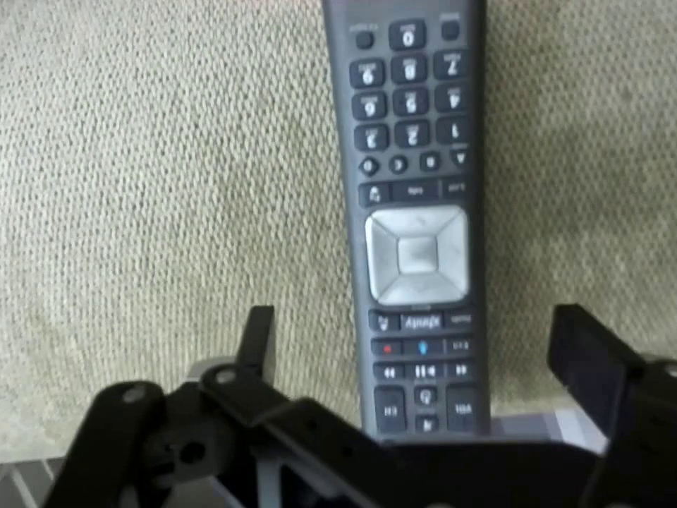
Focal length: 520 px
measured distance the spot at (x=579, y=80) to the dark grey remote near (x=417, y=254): 8.2 centimetres
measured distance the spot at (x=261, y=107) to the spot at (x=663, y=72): 14.0 centimetres
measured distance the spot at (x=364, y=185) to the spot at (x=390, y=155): 1.3 centimetres
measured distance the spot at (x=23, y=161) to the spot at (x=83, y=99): 3.7 centimetres
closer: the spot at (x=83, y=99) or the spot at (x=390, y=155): the spot at (x=390, y=155)
